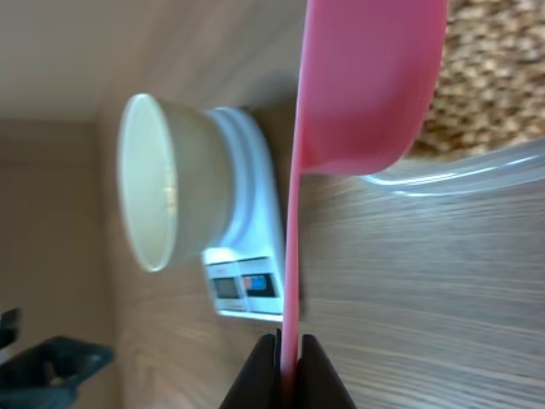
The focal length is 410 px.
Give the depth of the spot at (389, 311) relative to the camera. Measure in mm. roughly 286 mm
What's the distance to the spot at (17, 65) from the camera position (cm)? roughly 79.3 cm
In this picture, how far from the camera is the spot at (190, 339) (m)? roughly 0.620 m
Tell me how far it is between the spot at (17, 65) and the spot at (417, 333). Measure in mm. roughly 853 mm
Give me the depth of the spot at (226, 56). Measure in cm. roughly 46.2 cm
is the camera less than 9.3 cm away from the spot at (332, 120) nope
